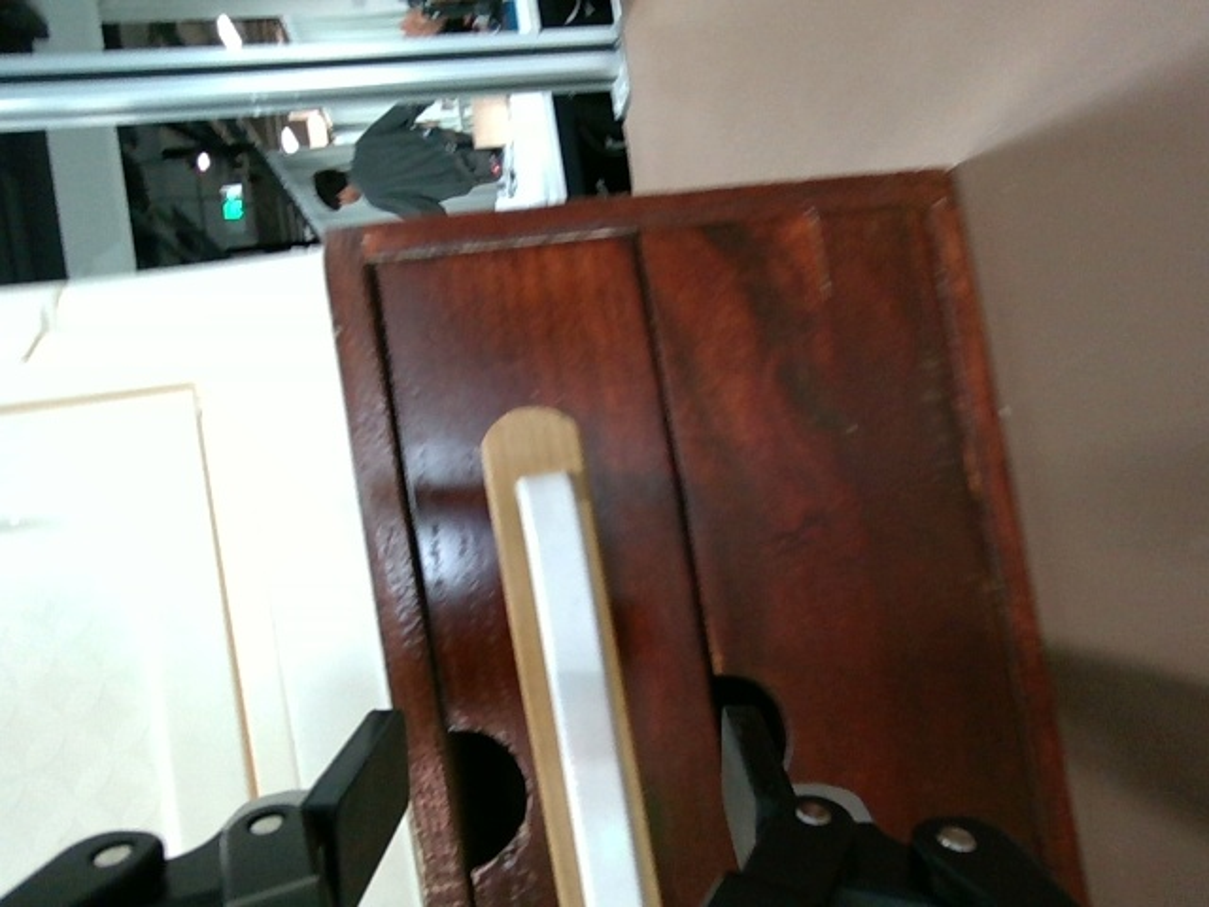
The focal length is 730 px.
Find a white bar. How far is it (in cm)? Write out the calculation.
Location: (577, 698)
Edges: (553, 696), (607, 687)
Size in pixels = sqrt((607 - 553)^2 + (696 - 687)^2) = 55 px
True size ≈ 1.4 cm
Depth = focal length * true size / size in pixels = 730 * 1.4 / 55 = 18.6 cm
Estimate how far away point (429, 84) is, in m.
0.657
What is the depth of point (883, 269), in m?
0.241
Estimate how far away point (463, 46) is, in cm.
65.3
